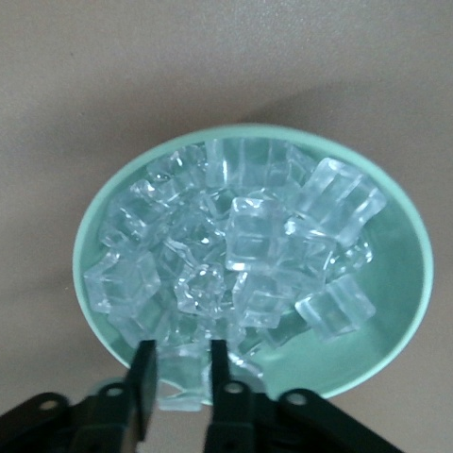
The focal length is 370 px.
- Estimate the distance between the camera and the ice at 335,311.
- Approximately 151mm.
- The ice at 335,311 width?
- Roughly 26mm.
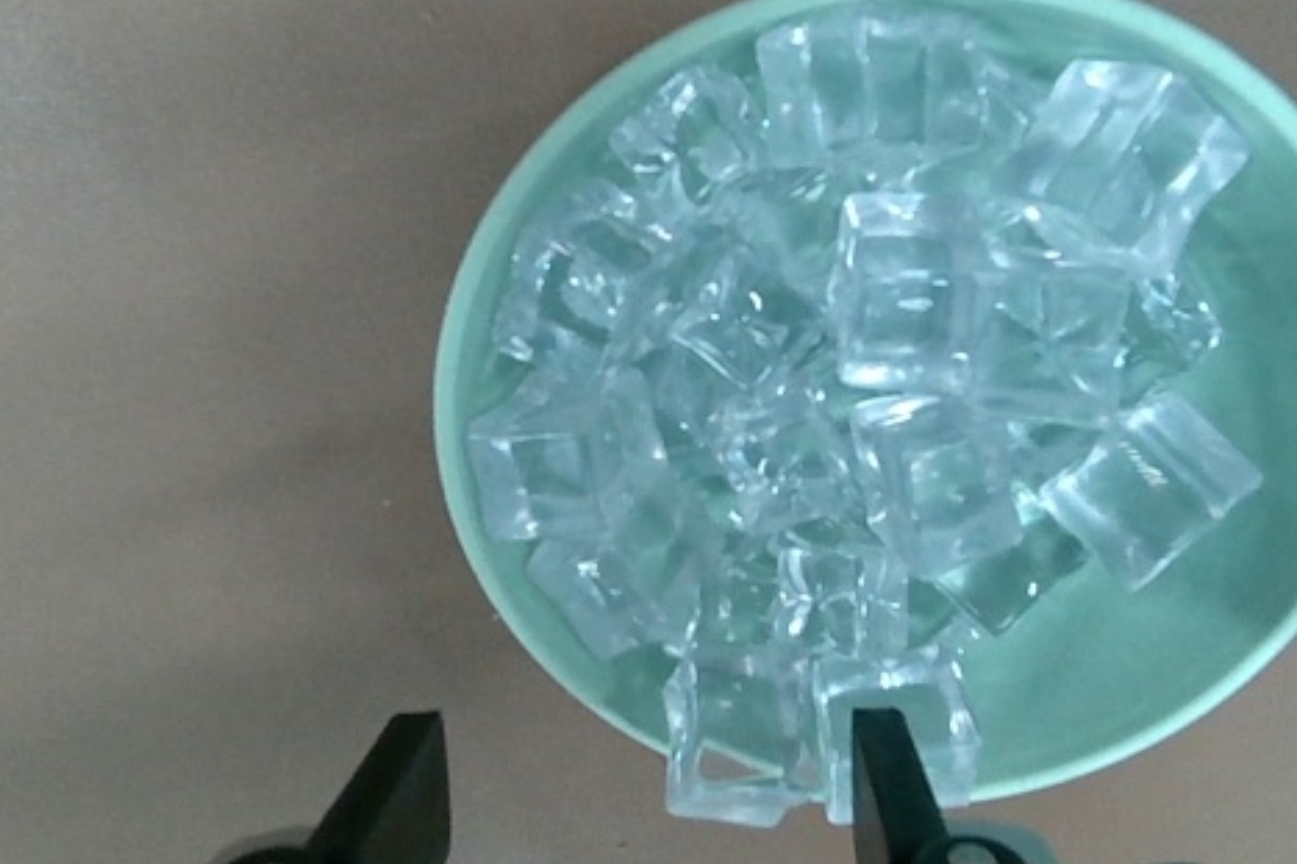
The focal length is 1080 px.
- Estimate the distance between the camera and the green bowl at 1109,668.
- Approximately 171mm.
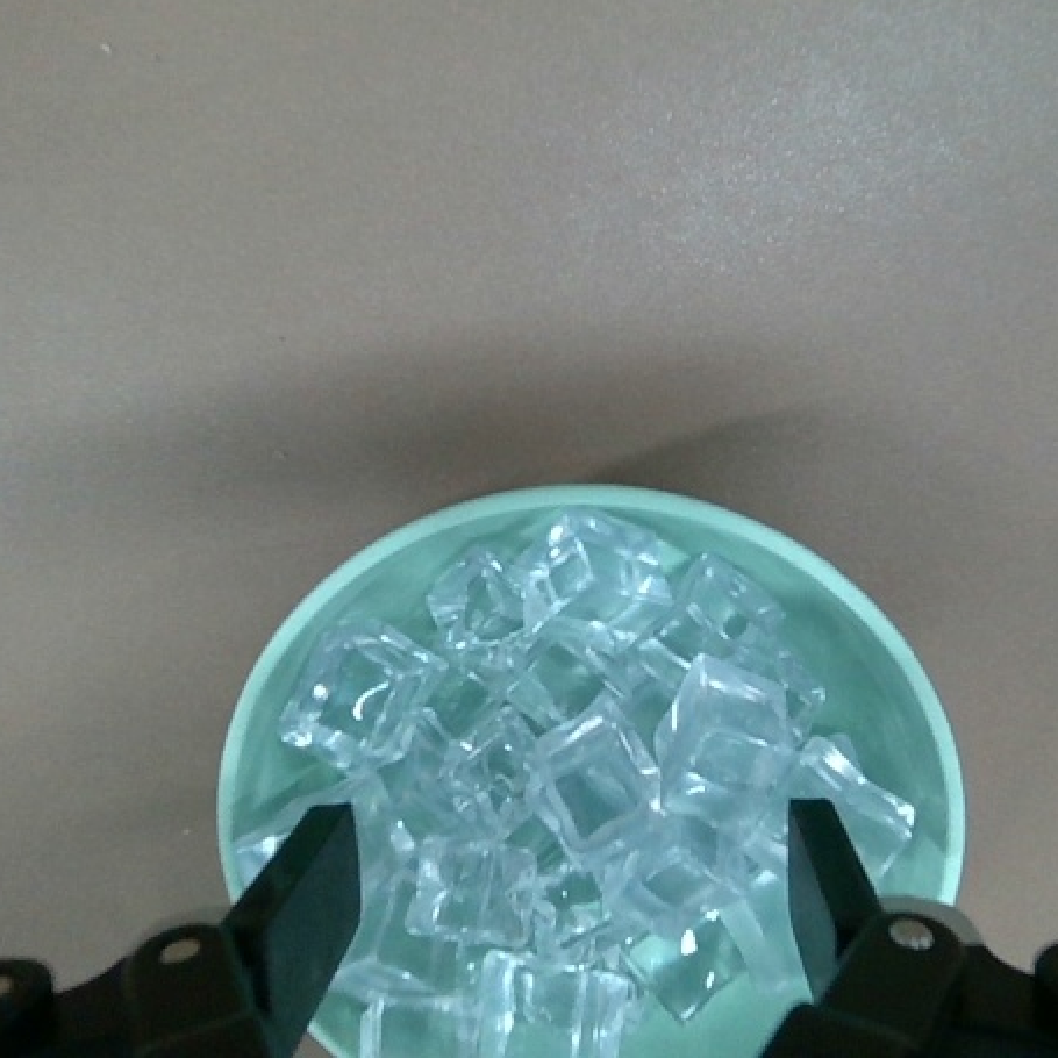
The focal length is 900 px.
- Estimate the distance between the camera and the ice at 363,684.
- Approximately 174mm.
